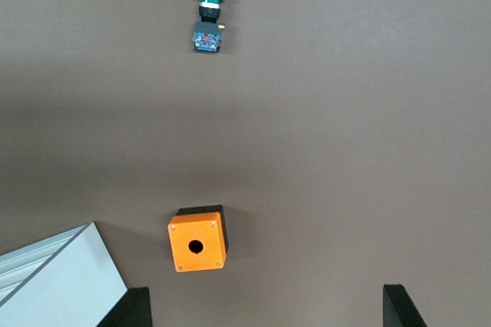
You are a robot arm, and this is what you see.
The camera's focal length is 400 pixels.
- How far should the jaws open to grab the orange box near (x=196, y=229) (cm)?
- approx. 8.0 cm
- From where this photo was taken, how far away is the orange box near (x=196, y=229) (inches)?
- approx. 22.7 in
